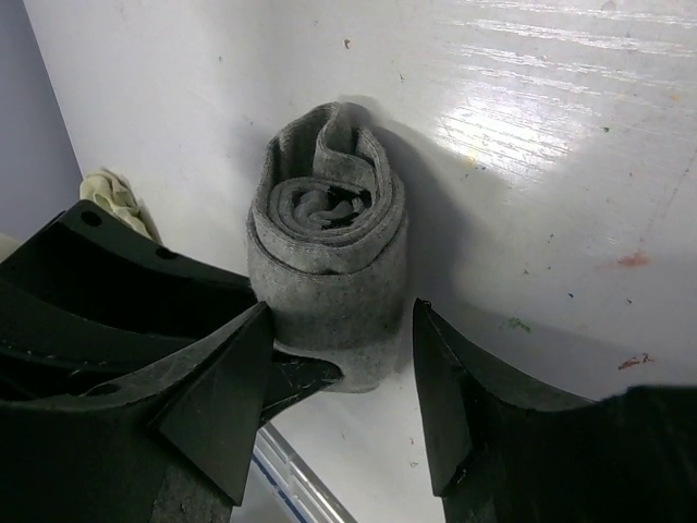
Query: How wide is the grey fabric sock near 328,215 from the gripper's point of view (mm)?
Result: Roughly 49 mm.
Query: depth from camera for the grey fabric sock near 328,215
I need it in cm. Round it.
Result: Roughly 14 cm.
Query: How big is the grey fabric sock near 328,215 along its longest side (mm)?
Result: Roughly 88 mm.
